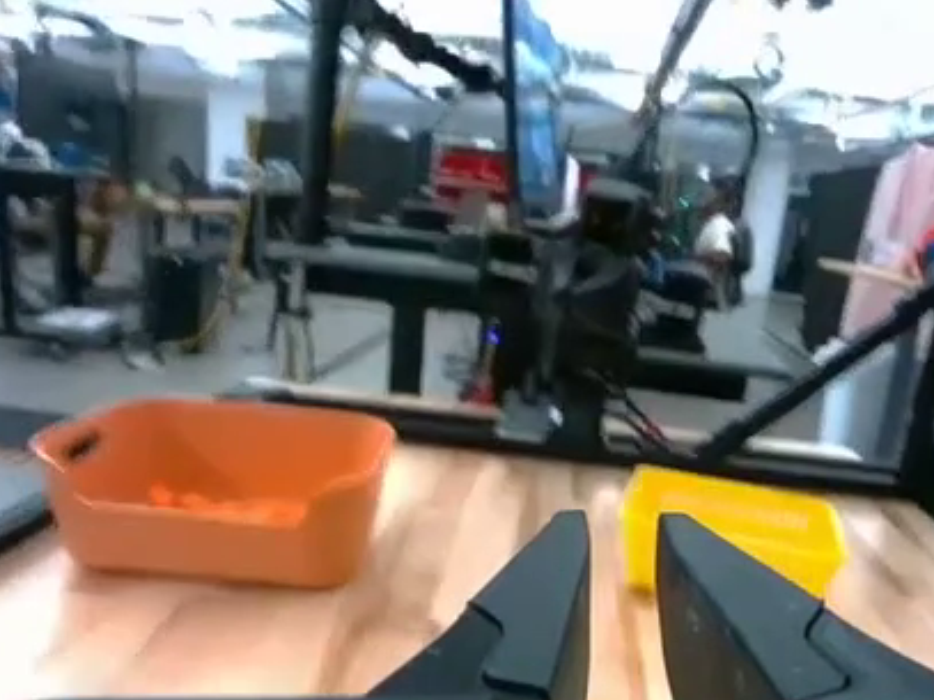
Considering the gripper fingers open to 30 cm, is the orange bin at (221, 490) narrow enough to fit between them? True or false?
true
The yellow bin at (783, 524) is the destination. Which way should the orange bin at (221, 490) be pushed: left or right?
right
